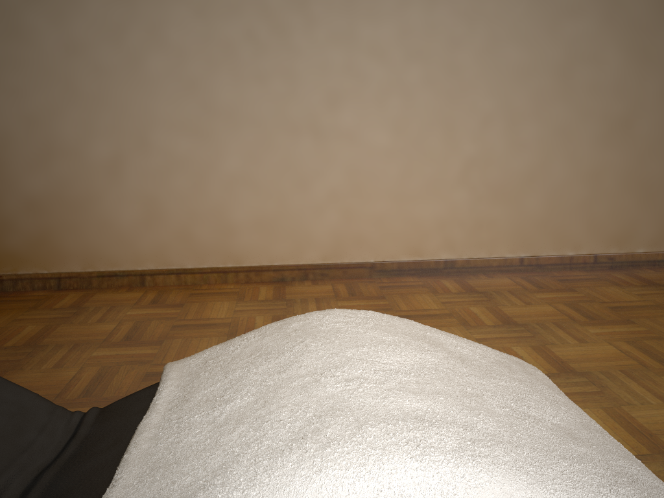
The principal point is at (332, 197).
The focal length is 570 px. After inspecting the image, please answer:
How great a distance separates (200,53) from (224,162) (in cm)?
62

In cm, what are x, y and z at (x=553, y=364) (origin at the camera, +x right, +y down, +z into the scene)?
(82, 62, 213)

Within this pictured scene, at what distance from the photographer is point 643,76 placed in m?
3.42

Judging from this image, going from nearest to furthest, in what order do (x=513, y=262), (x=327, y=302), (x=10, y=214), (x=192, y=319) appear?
(x=192, y=319) → (x=327, y=302) → (x=10, y=214) → (x=513, y=262)

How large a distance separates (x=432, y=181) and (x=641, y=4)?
5.30 ft

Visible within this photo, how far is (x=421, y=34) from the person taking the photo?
129 inches

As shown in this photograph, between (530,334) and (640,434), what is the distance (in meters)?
0.80

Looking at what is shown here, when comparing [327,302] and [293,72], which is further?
[293,72]

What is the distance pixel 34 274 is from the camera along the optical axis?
3229 millimetres

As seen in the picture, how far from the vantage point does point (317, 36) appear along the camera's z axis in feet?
10.6

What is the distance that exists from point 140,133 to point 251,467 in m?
2.79

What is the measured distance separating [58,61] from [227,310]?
165 cm

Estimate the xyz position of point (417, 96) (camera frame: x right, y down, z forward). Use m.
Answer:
(0.49, -0.59, 3.31)

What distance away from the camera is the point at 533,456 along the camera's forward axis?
730mm

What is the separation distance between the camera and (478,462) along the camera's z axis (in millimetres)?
667

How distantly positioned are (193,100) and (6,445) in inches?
95.6

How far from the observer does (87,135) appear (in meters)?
3.17

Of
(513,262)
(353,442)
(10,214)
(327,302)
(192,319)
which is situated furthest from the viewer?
(513,262)

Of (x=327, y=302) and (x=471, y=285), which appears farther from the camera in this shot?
(x=471, y=285)

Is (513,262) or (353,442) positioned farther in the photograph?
(513,262)

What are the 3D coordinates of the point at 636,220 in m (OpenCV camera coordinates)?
(1.87, 0.14, 3.52)

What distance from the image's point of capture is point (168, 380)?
1.04 metres

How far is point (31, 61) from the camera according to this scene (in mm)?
3103
